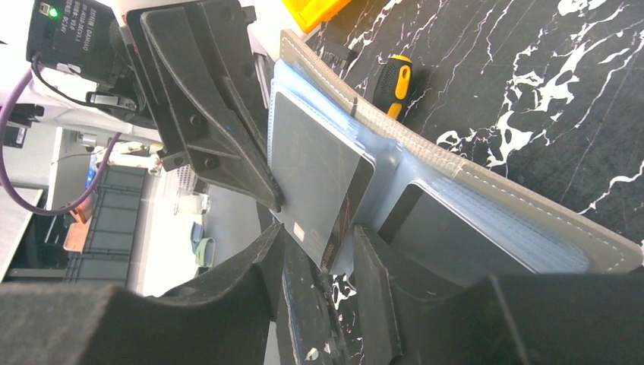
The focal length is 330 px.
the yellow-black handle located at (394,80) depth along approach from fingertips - 17.1 cm
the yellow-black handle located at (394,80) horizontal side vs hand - right
